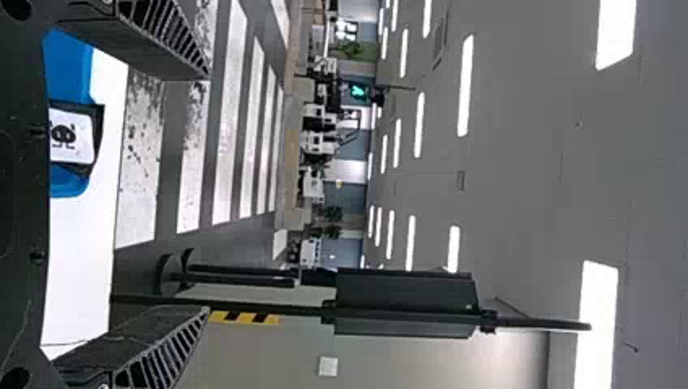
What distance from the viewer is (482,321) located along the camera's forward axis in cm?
160.3

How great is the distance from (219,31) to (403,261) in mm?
5246

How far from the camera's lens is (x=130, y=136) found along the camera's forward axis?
176.5 cm

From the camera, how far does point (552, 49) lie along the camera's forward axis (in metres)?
2.56

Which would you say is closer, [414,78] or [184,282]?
[184,282]

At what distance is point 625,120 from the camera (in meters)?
1.87

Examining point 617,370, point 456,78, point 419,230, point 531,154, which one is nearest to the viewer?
point 617,370

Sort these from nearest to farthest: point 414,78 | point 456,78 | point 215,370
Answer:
point 215,370 < point 456,78 < point 414,78

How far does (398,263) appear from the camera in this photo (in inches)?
286.39

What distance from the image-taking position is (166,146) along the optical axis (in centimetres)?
216.2

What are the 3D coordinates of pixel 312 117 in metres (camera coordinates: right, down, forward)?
(-0.791, -1.837, 8.583)

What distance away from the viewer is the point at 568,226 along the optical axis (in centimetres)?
225.9

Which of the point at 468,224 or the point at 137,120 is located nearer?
the point at 137,120

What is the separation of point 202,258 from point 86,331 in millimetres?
2535

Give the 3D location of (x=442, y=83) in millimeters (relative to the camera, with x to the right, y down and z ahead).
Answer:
(1454, -1635, 5237)

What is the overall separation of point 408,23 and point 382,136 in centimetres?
312.8

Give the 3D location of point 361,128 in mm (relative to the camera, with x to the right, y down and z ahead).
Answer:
(497, -1956, 10775)

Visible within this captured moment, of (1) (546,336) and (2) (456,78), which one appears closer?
(1) (546,336)

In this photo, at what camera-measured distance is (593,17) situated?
217.1 cm

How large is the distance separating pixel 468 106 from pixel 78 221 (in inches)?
167.24

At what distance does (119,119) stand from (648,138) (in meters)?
2.21

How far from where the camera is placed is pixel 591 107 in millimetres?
2125

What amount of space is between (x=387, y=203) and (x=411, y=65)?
350.6cm
